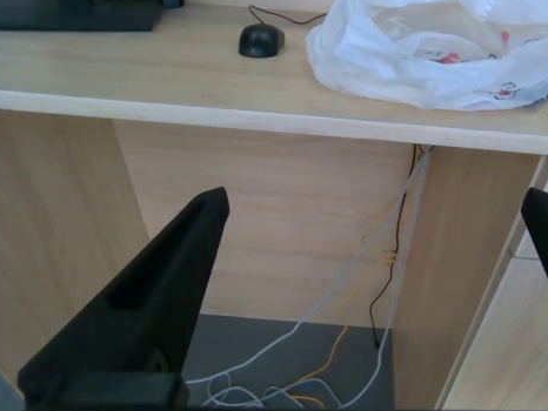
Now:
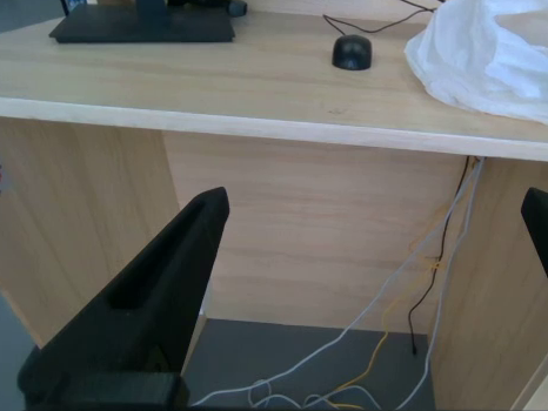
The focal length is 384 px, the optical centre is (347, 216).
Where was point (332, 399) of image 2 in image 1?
[290, 392]
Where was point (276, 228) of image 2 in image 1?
[233, 220]
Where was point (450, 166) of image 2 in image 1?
[398, 158]
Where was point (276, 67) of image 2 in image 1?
[167, 53]
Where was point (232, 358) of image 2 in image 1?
[194, 349]
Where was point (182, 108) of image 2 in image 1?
[43, 89]
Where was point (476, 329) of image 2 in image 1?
[421, 321]
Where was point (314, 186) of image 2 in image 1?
[266, 178]
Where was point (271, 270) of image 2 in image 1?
[231, 262]
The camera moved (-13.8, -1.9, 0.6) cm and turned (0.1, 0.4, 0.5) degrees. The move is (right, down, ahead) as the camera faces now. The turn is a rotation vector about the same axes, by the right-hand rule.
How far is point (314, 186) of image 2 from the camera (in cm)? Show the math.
In image 1: (266, 178)
Lens distortion: small
Corrected for the turn = (266, 178) rotated by (-0.1, -0.4, -0.5) degrees = (263, 179)
Parallax in x = 263 - 314 = -51 px
Pixels from centre = 263 - 347 = -84 px
Depth = (focal length * move right - pixels from centre * move ahead) / parallax = (384 * (-13.8) - (-84) * 0.6) / (-51) = (-5299.2 - (-50.4)) / (-51) = -5248.8 / (-51) = 102.9 cm
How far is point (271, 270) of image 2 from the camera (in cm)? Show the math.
In image 1: (231, 262)
Lens distortion: small
Corrected for the turn = (231, 262) rotated by (-0.1, -0.4, -0.5) degrees = (228, 264)
Parallax in x = 228 - 271 = -43 px
Pixels from centre = 228 - 347 = -119 px
Depth = (focal length * move right - pixels from centre * move ahead) / parallax = (384 * (-13.8) - (-119) * 0.6) / (-43) = (-5299.2 - (-71.4)) / (-43) = -5227.8 / (-43) = 121.6 cm
